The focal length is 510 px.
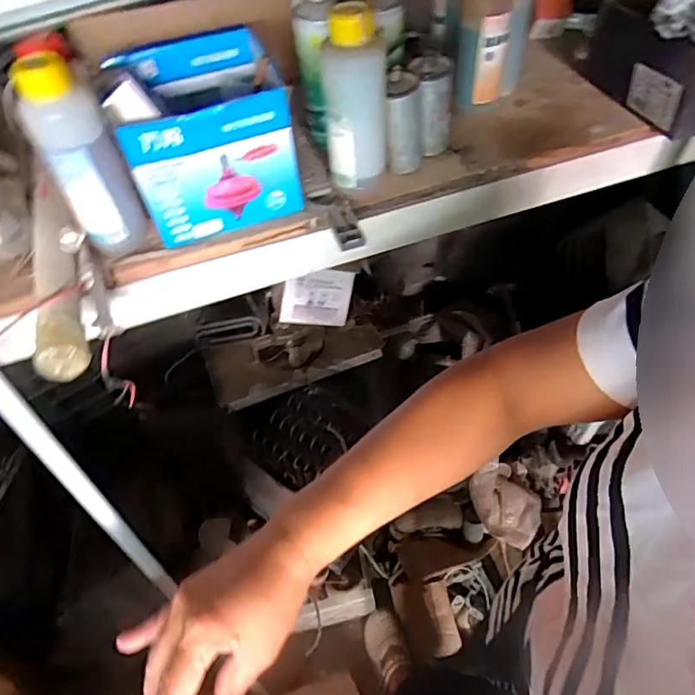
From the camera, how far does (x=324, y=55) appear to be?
0.516 metres

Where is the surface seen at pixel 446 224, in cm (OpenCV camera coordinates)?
(13.1, -16.3, 67.7)

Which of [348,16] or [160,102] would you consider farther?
[160,102]

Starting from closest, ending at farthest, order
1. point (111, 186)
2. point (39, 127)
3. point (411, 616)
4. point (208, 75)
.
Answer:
1. point (39, 127)
2. point (111, 186)
3. point (208, 75)
4. point (411, 616)

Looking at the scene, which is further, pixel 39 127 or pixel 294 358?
pixel 294 358

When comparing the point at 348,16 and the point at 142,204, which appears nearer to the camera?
the point at 348,16

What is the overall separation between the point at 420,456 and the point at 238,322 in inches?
37.94

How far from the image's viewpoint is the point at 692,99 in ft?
2.042

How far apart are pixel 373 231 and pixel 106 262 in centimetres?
31.6

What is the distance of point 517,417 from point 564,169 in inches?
17.82

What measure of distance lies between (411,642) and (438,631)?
0.071 m

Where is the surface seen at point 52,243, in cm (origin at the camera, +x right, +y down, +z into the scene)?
(-31.3, -11.0, 54.5)

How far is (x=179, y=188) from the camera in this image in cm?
53.7

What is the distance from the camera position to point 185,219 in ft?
1.862

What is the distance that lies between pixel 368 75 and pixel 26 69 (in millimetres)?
315

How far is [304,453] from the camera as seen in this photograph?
1.055m

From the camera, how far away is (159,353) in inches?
49.78

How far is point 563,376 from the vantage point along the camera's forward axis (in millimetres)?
351

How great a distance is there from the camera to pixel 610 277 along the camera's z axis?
116.5cm

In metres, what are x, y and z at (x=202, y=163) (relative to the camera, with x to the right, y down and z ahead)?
(-0.148, -0.189, 0.529)

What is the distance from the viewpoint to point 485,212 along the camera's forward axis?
2.254 feet

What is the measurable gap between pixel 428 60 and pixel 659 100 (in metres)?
0.304

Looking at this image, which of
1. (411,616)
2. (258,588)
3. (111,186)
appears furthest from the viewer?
(411,616)
